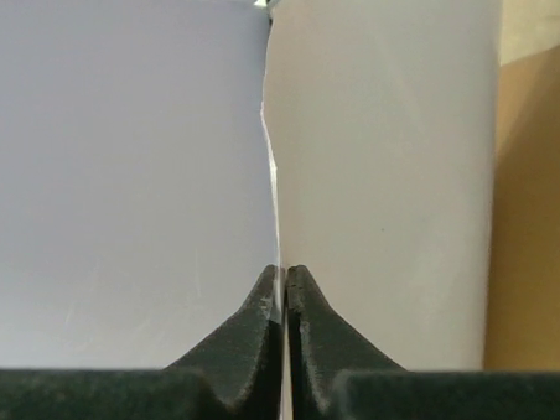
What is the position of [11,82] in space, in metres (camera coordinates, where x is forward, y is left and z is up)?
(0.562, 0.277, 0.132)

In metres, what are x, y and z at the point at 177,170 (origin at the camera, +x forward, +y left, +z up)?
(0.635, 0.120, 0.046)

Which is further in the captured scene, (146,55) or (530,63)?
(146,55)

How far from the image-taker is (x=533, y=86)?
0.370 m

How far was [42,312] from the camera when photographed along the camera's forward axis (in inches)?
21.30

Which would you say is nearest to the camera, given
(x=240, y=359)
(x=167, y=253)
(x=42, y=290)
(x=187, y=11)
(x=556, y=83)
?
(x=240, y=359)

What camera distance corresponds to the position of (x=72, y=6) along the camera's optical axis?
605 millimetres

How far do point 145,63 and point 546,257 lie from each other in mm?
481

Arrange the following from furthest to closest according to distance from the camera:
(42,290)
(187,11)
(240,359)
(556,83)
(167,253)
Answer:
(187,11), (167,253), (42,290), (556,83), (240,359)

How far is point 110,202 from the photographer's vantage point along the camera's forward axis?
1.941 ft

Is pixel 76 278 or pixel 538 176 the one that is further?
pixel 76 278

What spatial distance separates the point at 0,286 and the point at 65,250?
6.9 centimetres

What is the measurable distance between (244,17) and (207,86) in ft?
0.381

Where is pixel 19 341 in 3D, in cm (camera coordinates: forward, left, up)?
(52.7, 25.6, -12.9)

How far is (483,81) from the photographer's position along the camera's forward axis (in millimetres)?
378

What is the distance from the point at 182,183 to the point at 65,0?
239mm

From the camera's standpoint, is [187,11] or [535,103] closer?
[535,103]

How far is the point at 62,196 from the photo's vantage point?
1.866 feet

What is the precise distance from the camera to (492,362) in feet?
1.358

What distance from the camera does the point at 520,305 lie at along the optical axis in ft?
1.277

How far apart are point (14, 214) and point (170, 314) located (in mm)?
192

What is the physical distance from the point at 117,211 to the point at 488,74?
1.317ft

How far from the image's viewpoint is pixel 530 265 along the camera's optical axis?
0.380m
